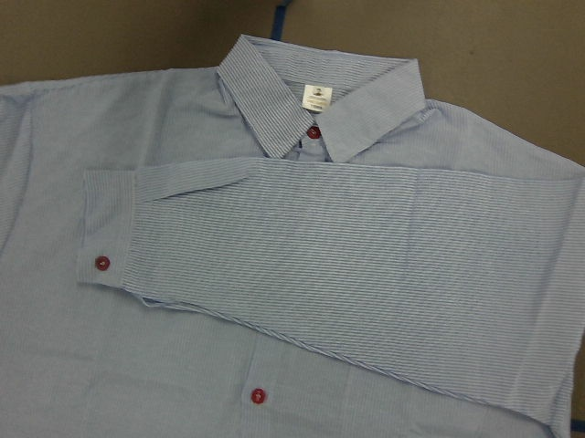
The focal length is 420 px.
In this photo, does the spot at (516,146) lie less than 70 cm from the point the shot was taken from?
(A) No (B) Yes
(B) Yes
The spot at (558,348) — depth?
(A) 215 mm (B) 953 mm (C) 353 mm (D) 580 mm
(C) 353 mm
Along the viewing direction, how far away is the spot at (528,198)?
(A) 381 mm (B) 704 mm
(A) 381 mm
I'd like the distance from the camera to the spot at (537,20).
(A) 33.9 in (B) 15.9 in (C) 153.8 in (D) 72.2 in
(B) 15.9 in
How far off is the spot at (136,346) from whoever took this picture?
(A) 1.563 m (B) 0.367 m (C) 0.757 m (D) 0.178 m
(B) 0.367 m
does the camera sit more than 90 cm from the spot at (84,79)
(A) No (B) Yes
(A) No
